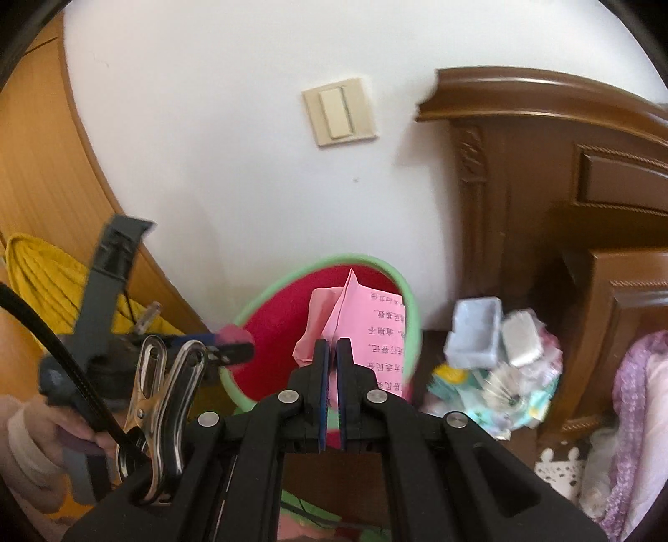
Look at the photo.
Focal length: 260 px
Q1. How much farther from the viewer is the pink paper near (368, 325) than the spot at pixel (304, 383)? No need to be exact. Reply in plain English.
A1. The pink paper near (368, 325) is farther by 0.04 meters.

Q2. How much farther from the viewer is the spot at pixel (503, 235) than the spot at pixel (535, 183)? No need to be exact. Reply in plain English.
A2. The spot at pixel (503, 235) is farther by 0.06 meters.

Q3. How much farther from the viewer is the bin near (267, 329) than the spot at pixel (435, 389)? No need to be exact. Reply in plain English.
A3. The bin near (267, 329) is farther by 0.05 meters.

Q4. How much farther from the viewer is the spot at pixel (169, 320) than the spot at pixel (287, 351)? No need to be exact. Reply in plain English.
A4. The spot at pixel (169, 320) is farther by 0.28 meters.

